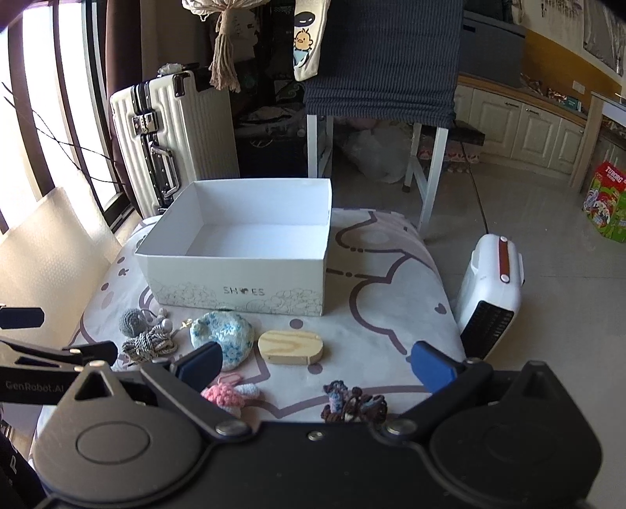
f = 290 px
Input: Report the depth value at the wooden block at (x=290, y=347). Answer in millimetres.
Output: Somewhere near 394 millimetres.
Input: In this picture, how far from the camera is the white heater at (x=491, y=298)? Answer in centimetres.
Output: Depth: 42.1 centimetres.
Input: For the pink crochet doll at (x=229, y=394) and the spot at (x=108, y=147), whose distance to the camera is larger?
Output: The more distant is the spot at (x=108, y=147).
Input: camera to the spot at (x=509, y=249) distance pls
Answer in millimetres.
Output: 492 millimetres or so.
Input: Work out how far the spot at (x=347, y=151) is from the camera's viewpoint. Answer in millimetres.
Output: Roughly 1197 millimetres from the viewpoint.
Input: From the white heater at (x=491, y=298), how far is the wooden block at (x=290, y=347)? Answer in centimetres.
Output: 33.1 centimetres
